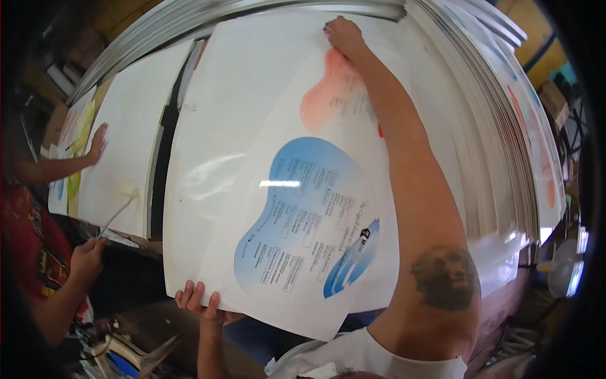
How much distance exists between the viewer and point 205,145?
0.35 m

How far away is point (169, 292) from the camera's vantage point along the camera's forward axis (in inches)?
11.46

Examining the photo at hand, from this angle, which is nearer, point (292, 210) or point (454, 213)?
point (454, 213)

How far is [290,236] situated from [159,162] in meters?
0.41

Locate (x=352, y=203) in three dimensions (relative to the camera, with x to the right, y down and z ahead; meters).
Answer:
(0.097, 0.034, 0.322)

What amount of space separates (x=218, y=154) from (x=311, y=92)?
8.91 inches

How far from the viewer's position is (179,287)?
0.963ft

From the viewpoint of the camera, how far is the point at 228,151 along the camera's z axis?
1.137 ft

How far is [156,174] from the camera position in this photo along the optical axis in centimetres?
41.8

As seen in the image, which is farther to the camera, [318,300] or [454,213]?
[318,300]

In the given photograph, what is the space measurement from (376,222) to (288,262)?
0.540 ft

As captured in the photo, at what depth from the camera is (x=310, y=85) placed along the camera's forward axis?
371 mm

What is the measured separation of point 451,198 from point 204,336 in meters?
0.54

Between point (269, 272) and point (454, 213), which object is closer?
point (454, 213)

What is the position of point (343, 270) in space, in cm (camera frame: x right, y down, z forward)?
(7.8, 14.6, 29.6)

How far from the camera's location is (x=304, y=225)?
12.48 inches

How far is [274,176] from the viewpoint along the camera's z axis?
33.8cm

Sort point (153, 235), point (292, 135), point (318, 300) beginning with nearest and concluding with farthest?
point (318, 300), point (292, 135), point (153, 235)

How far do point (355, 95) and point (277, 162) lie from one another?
0.722 feet

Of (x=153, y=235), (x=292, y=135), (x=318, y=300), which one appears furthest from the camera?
(x=153, y=235)

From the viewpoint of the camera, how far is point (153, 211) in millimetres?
403

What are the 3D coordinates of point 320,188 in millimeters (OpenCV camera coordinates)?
(40, 9, 330)

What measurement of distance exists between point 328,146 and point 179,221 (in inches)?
12.60
